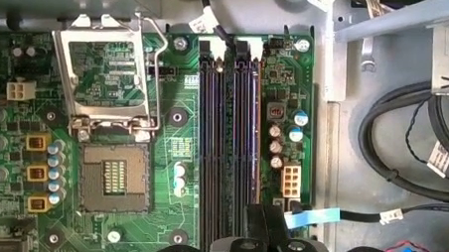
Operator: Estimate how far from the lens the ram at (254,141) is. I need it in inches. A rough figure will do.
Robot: 8
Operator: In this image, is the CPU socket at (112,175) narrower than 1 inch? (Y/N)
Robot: N
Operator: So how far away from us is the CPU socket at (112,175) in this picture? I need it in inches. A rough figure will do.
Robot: 9
